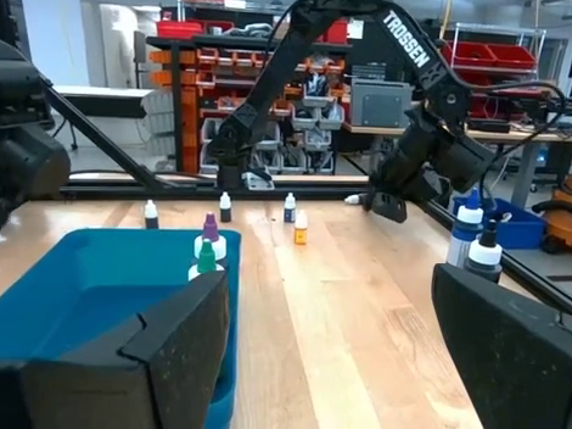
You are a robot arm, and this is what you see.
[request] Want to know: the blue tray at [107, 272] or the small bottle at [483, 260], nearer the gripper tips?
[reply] the small bottle
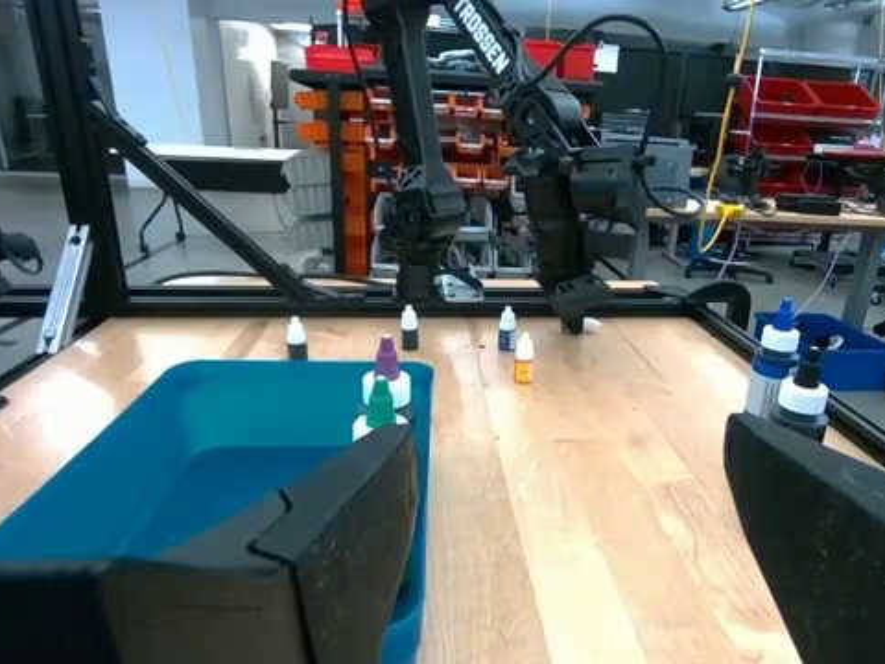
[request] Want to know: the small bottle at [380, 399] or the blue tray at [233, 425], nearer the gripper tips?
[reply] the small bottle
